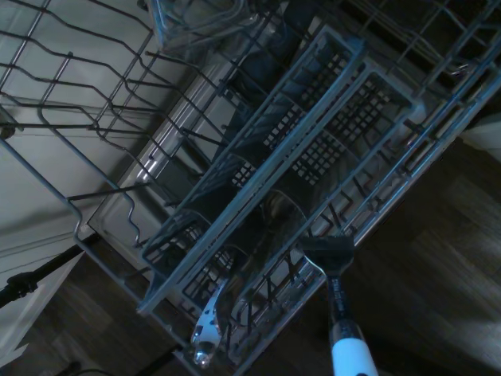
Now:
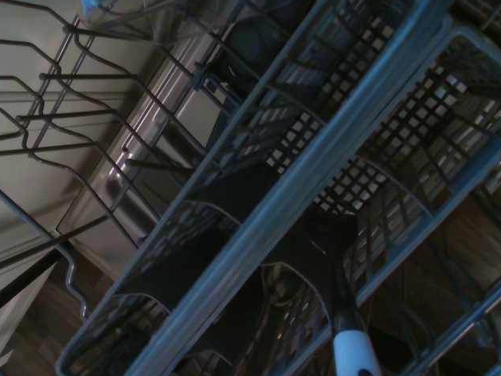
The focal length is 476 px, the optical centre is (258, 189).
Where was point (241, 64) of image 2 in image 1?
[250, 80]
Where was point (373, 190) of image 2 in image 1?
[332, 162]
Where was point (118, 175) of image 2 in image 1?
[145, 176]
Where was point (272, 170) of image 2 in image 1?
[266, 147]
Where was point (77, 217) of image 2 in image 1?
[106, 213]
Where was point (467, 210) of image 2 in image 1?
[432, 223]
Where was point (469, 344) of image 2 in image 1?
[436, 342]
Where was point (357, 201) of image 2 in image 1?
[321, 169]
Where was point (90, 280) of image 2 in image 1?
[105, 279]
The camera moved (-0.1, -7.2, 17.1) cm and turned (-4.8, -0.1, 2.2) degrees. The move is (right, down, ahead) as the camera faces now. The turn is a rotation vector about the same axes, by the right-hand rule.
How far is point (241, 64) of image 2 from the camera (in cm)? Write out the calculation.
Match in image 1: (250, 80)
Lens distortion: small
Corrected for the turn = (250, 80) rotated by (4.8, 0.1, -2.2) degrees = (246, 38)
Parallax in y = 38 − 64 = -26 px
Pixels from centre = 38 − 189 = -151 px
Depth = (focal length × move down − pixels from centre × move ahead) / parallax = (476 × (-7.2) − (-151) × 17.1) / (-26) = (-3427.2 − (-2582.1)) / (-26) = -845.1 / (-26) = 32.5 cm
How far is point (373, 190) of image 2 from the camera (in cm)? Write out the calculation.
Match in image 1: (332, 162)
Lens distortion: small
Corrected for the turn = (332, 162) rotated by (4.8, 0.1, -2.2) degrees = (332, 119)
Parallax in y = 119 − 190 = -71 px
Pixels from centre = 119 − 189 = -70 px
Depth = (focal length × move down − pixels from centre × move ahead) / parallax = (476 × (-7.2) − (-70) × 17.1) / (-71) = (-3427.2 − (-1197)) / (-71) = -2230.2 / (-71) = 31.4 cm
